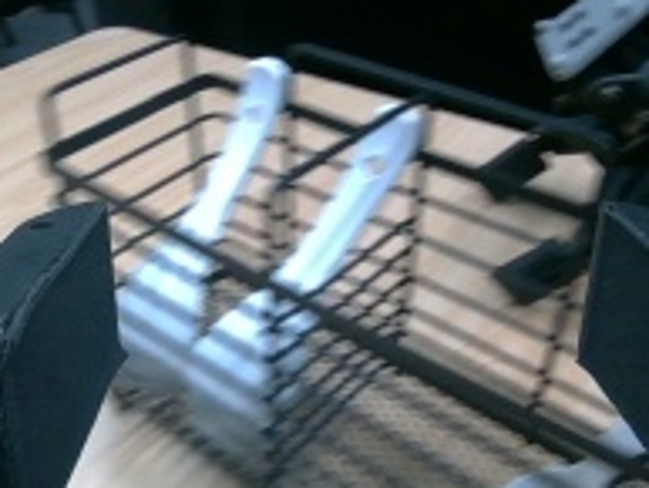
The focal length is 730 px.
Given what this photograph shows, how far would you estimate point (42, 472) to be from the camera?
78 millimetres

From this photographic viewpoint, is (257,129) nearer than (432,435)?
Yes

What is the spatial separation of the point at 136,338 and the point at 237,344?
51mm

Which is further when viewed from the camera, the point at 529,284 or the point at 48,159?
the point at 529,284

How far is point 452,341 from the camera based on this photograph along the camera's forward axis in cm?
34.8

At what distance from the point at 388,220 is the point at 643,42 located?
0.570ft

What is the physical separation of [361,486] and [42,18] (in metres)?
2.51

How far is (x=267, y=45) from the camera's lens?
149.6 cm

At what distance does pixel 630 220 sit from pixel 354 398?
0.22m

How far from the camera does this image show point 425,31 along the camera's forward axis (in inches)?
49.91

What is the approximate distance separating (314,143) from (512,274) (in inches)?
7.99

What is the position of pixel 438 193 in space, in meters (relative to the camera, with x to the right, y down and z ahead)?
(0.070, -0.031, 0.453)

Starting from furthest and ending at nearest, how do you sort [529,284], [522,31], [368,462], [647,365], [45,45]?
[45,45] > [522,31] > [529,284] > [368,462] > [647,365]

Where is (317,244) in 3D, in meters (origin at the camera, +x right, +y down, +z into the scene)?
(-0.003, 0.000, 0.239)

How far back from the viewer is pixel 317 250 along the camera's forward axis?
239mm

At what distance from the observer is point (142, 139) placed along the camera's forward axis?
0.51 m

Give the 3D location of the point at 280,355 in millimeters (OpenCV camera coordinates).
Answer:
(-13, 32, 208)

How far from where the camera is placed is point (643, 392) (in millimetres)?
95

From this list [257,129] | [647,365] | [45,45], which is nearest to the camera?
[647,365]

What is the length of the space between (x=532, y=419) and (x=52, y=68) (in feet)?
1.84

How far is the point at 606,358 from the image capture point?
10.3cm

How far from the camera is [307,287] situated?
23.6 centimetres

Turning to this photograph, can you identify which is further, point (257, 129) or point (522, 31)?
point (522, 31)
